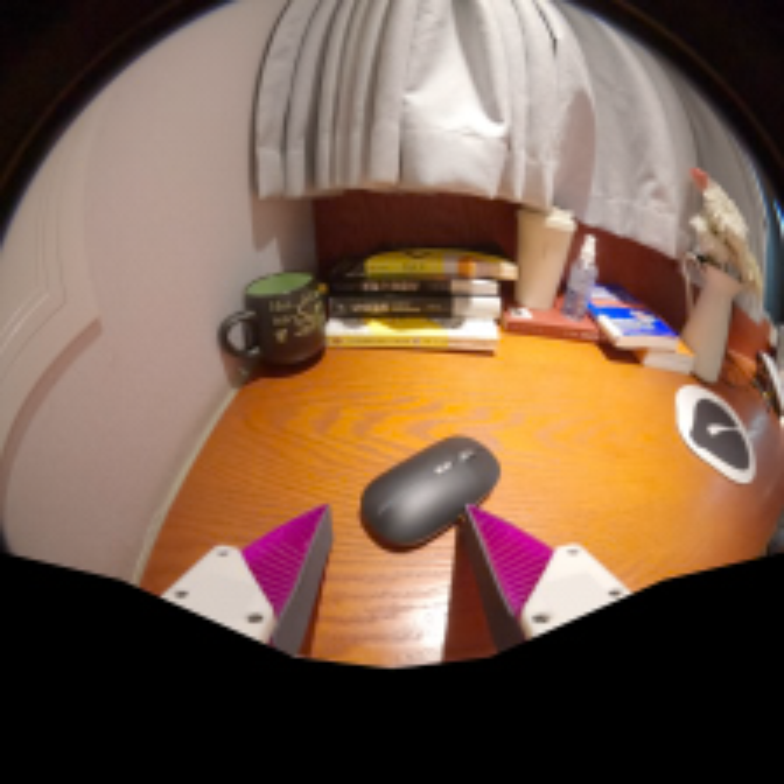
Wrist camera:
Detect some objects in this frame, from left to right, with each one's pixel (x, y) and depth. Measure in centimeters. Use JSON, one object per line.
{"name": "white coaster", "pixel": [222, 586], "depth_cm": 7.2}
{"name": "black mug", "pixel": [285, 313], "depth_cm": 28.8}
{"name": "book", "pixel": [348, 278], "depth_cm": 38.8}
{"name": "book", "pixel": [351, 306], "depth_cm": 38.2}
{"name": "book", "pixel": [404, 260], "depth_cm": 38.3}
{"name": "book", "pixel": [421, 334], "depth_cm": 35.9}
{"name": "black computer mouse", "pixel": [425, 495], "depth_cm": 18.7}
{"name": "book", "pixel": [526, 320], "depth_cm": 39.6}
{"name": "white paper cup", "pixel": [544, 239], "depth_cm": 34.7}
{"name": "white coaster", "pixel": [572, 586], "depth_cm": 7.0}
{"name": "clear spray bottle", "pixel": [582, 278], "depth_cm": 35.4}
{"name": "book", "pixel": [617, 313], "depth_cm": 38.0}

